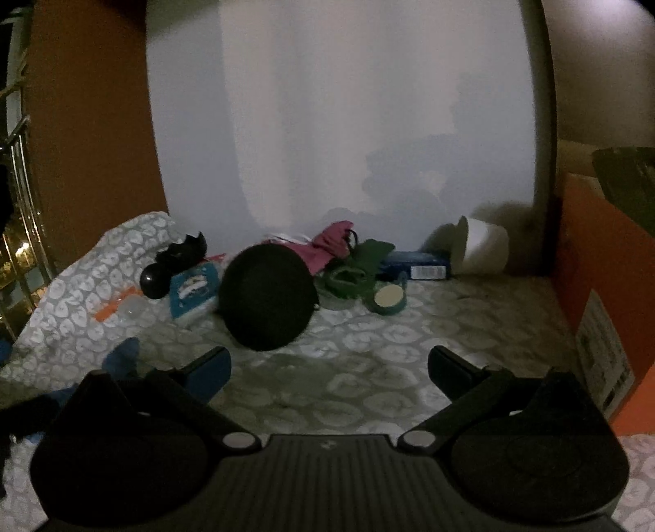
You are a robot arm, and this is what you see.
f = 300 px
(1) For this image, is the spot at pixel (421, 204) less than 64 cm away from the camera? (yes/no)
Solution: yes
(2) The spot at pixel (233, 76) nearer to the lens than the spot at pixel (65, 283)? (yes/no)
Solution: no
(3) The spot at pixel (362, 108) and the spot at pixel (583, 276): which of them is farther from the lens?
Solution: the spot at pixel (362, 108)
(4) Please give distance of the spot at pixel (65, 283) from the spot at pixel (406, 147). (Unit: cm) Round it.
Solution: roughly 40 cm
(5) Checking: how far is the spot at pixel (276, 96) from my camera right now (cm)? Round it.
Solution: roughly 30 cm
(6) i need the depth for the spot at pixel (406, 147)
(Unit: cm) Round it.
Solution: roughly 29 cm
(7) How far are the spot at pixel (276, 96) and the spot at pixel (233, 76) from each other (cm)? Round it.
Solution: roughly 7 cm
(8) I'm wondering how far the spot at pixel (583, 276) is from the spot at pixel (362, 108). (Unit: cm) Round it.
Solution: roughly 26 cm
